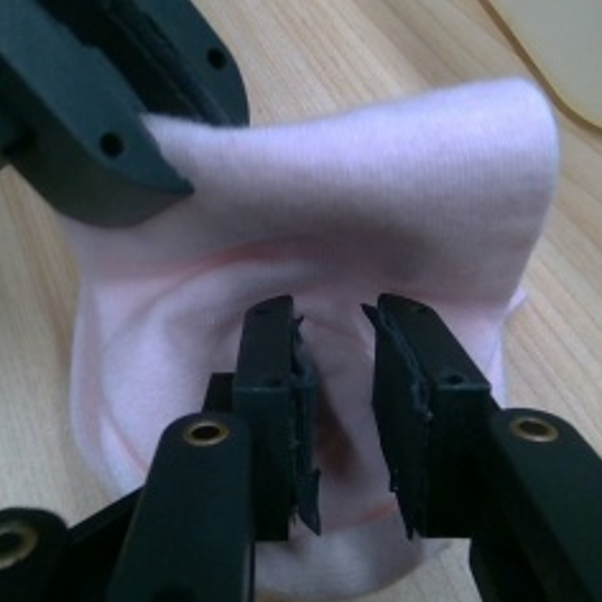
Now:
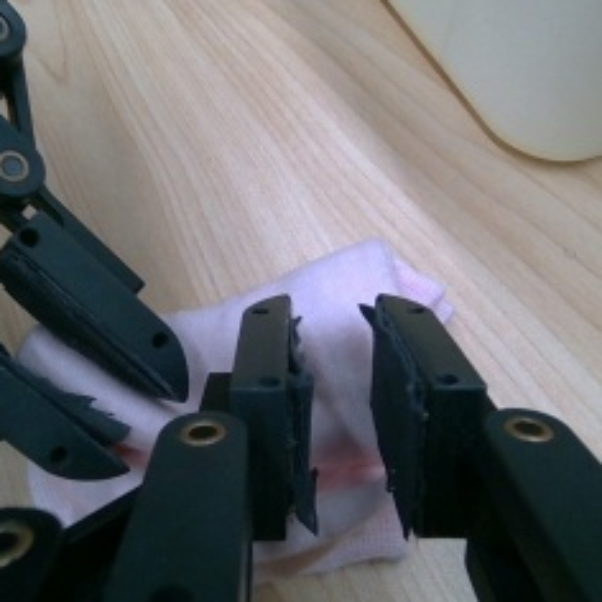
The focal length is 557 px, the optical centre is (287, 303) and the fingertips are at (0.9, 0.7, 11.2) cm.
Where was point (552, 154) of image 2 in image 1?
out of view
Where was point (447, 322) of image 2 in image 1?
[512, 305]
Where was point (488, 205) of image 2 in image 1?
[555, 179]
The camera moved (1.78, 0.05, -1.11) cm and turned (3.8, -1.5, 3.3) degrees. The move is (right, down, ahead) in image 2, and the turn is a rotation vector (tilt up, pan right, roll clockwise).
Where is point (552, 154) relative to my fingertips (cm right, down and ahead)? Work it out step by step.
Match in image 1: out of view, so can't triangulate
Estimated depth ≈ 17.5 cm
Right of the camera = (x − centre x) × depth / focal length = (552 − 287) × 17.5 / 557 = 8.3 cm
Down from the camera = (y − centre y) × depth / focal length = (154 − 303) × 17.5 / 557 = -4.7 cm
From the fingertips = (right, down, depth) − fingertips = (8.3, -4.7, 17.5) − (0.9, 0.7, 11.2) = (7.4, -5.4, 6.3) cm
Is that point where the fingertips would close? no
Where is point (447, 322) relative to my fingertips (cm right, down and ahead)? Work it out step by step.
Match in image 1: (512, 305)
Lens distortion: small
Corrected for the turn = (512, 305) rotated by (-3.8, 1.5, -3.3) degrees = (530, 329)
Disparity in x = 530 − 447 = 83 px
Pixels from centre = 530 − 287 = 243 px
Depth = (focal length × move right − pixels from centre × move ahead) / disparity = (557 × 1.78 − 243 × (-1.11)) / 83 = (991.46 − (-269.73)) / 83 = 1261.19 / 83 = 15.2 cm
Right of the camera = (x − centre x) × depth / focal length = (447 − 287) × 15.2 / 557 = 4.4 cm
Down from the camera = (y − centre y) × depth / focal length = (322 − 303) × 15.2 / 557 = 0.5 cm
From the fingertips = (right, down, depth) − fingertips = (4.4, 0.5, 15.2) − (0.9, 0.7, 11.2) = (3.5, -0.2, 4.0) cm
Is that point where the fingertips would close? no
